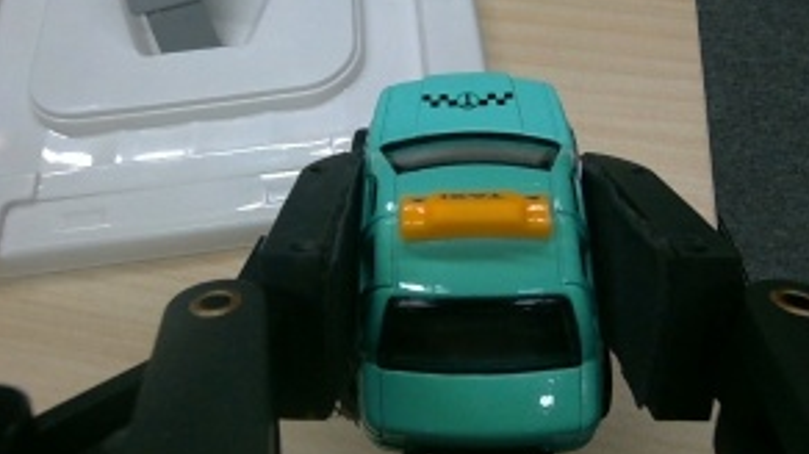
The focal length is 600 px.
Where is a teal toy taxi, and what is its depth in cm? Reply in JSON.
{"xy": [472, 275], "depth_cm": 8.2}
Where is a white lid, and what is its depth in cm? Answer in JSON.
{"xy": [178, 62], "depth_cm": 17.6}
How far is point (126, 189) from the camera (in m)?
0.156
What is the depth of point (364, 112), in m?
0.171
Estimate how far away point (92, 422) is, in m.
0.063
